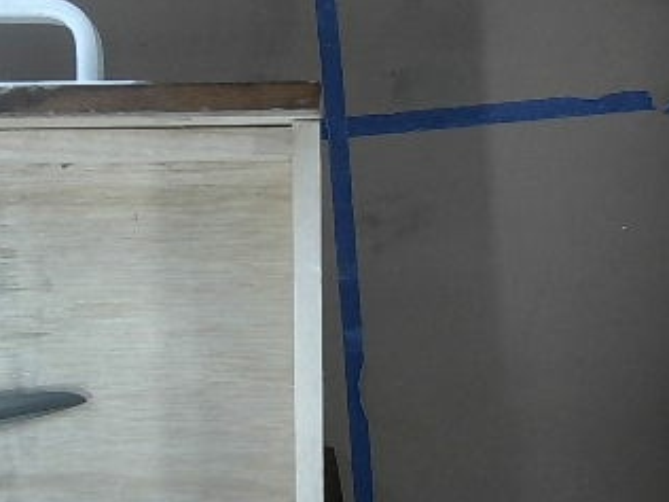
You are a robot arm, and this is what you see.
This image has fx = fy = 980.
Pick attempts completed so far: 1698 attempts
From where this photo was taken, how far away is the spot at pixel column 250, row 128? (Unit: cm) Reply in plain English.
That's 31.7 cm.
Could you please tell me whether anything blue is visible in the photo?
Yes, there is something blue in view.
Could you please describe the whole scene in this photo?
A pale wooden panel with a raised border and a dark brown edge fills the left side, with a white curved bar above it and a dark pointed shape at the left edge. To the right is a plain grey-brown surface with strips of blue tape on it.
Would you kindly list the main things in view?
Wooden panel, tape strips, white curved bar, dark pointed object
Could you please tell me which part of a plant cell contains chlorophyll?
The chloroplast
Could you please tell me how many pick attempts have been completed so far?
So far, 1698 attempts have been completed.
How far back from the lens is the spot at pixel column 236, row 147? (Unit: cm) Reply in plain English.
Roughly 33.1 cm.
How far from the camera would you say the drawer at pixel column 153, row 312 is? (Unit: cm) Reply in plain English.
Estimated at 36.7 cm.
